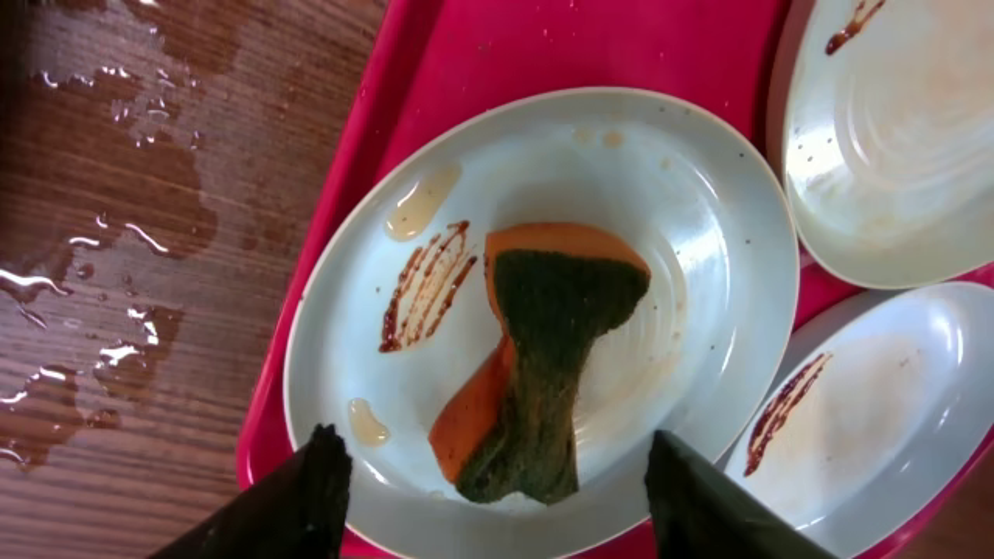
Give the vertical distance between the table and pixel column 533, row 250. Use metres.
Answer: 0.025
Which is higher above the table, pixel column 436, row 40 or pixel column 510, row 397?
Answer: pixel column 510, row 397
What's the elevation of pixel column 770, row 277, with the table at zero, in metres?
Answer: 0.017
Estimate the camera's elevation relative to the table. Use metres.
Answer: 0.152
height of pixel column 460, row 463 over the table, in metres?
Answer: 0.028
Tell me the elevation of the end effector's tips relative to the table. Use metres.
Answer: 0.083
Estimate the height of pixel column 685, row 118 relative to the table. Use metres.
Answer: 0.016
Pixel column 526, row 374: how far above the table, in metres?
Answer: 0.032
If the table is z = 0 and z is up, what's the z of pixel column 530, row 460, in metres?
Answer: 0.036
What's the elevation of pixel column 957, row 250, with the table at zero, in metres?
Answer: 0.019
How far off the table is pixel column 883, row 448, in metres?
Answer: 0.000
